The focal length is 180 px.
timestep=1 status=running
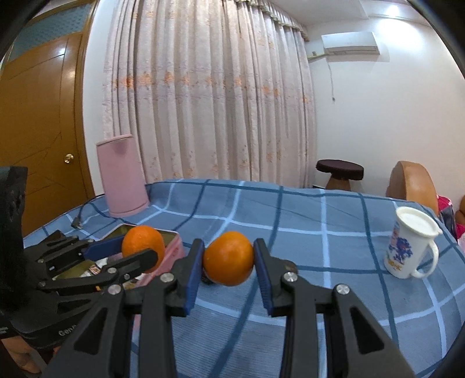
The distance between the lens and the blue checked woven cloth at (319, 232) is 32.0 centimeters.
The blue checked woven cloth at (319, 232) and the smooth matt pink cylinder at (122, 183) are 50.3 centimeters apart.
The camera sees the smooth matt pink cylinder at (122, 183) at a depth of 43.2 centimeters.
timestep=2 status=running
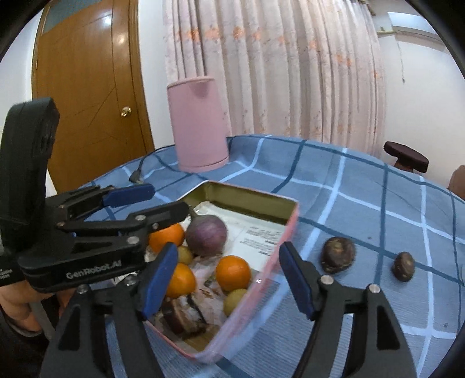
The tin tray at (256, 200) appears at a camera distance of 24.5 centimeters.
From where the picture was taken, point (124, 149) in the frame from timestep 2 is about 96.0 centimeters away.
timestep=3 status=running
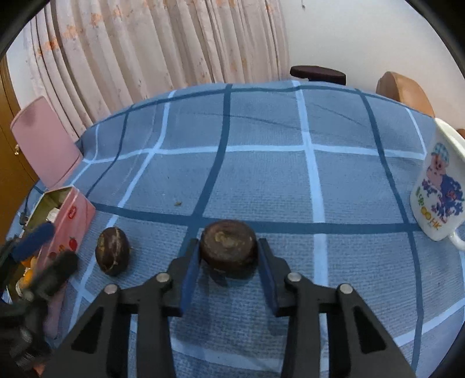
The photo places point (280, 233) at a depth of 13.1 centimeters.
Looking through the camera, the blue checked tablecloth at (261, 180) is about 17.1 centimeters away.
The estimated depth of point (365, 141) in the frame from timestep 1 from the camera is 172.0 centimeters.
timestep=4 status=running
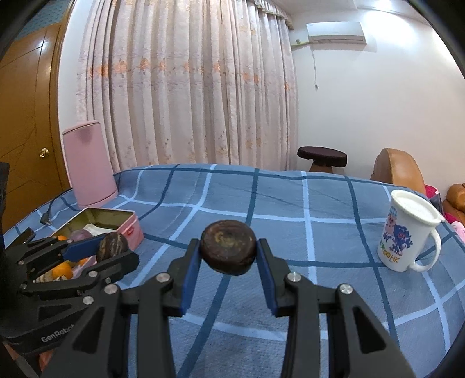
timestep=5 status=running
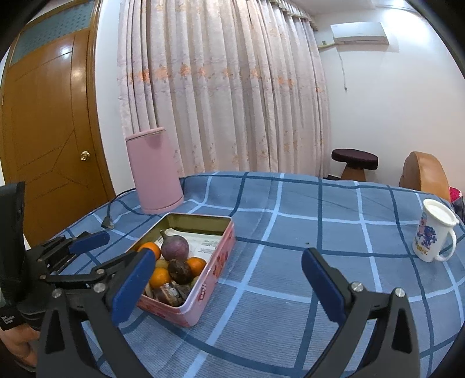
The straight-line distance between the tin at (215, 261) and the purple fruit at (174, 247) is 7.6 centimeters.
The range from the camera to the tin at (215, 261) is 23.7 centimeters.
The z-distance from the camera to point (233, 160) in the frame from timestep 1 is 152.1 centimeters.
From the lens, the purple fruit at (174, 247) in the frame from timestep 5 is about 26.9 centimeters away.
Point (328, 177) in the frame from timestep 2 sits 31.7 centimeters from the camera.
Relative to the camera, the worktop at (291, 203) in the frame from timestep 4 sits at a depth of 32.6 centimeters.
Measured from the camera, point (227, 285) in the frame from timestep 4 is 19.0 centimeters away.
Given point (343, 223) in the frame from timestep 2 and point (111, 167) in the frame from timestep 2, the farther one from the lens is point (111, 167) in the frame from timestep 2.
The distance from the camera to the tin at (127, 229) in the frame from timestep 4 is 23.3 centimeters.
